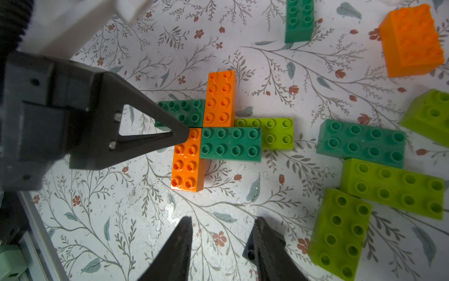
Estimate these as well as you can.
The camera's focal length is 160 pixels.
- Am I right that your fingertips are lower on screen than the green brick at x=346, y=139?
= yes
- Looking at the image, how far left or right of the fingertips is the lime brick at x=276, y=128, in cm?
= 5.7 right
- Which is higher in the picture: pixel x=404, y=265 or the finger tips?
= the finger tips
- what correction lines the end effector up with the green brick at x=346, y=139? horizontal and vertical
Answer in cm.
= 11.9 right, 1.8 up
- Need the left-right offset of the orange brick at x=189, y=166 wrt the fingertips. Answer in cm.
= 3.7 left
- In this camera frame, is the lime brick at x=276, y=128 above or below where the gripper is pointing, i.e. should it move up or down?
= up
